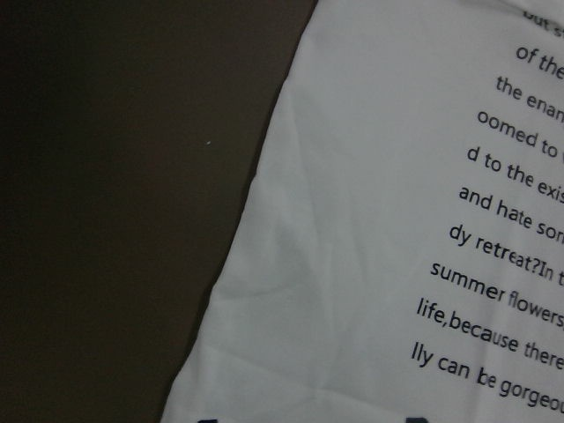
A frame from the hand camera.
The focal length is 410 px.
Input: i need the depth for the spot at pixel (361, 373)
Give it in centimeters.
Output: About 21.2 centimeters.
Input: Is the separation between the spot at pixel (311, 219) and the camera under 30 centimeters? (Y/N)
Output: Y
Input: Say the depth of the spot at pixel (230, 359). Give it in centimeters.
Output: Depth: 20.0 centimeters.
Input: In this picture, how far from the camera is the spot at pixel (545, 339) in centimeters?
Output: It's about 22.9 centimeters away.
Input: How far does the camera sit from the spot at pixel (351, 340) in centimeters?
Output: Depth: 21.1 centimeters.
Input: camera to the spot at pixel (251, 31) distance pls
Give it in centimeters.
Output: 20.8 centimeters, roughly.
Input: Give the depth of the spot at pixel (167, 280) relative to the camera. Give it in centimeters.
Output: Depth: 19.8 centimeters.
